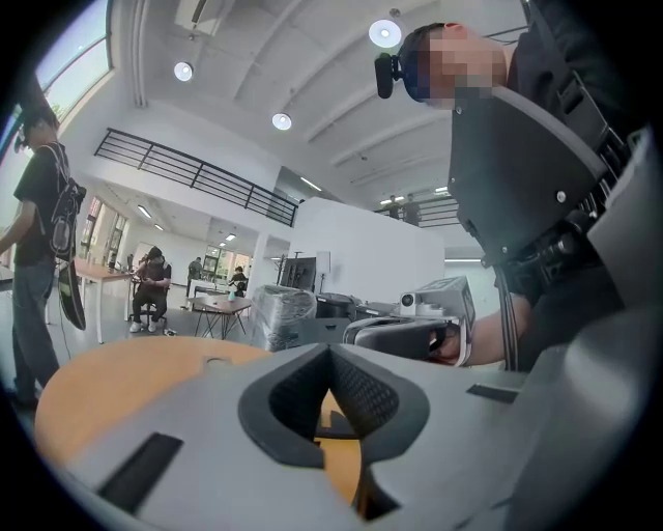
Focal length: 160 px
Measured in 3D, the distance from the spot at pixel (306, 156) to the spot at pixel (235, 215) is 14.5 feet.
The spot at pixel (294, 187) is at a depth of 25.5 feet.
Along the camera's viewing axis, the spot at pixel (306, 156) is 21.8 feet out.
